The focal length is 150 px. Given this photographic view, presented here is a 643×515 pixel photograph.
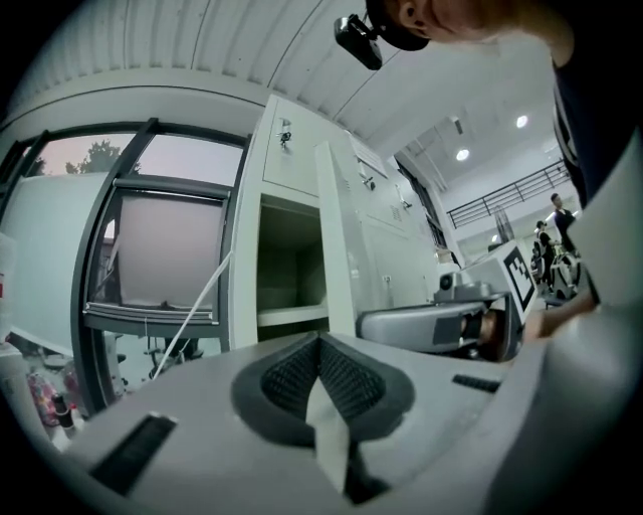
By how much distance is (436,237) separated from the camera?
3659 mm

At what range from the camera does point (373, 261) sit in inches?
14.65

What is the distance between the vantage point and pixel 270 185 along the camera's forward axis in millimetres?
265

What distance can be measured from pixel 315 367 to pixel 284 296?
570 millimetres

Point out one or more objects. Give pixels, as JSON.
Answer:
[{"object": "door", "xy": [338, 241]}]

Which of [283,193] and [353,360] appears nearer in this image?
[353,360]

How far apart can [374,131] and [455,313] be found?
2.053 m

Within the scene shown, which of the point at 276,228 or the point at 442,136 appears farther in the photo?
the point at 442,136

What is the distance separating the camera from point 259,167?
0.261 m

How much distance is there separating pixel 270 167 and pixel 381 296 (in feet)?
1.259

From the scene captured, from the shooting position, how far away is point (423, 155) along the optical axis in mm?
3584

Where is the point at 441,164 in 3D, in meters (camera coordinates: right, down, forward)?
(4.174, -3.225, 3.937)

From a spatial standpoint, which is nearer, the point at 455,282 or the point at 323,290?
the point at 455,282

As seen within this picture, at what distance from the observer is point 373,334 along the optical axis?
0.097 m

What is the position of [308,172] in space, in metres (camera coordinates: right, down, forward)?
(-0.028, -0.203, 0.334)

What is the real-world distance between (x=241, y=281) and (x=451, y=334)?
230 mm

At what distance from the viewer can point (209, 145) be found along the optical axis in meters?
0.936

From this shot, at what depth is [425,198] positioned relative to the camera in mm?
4267
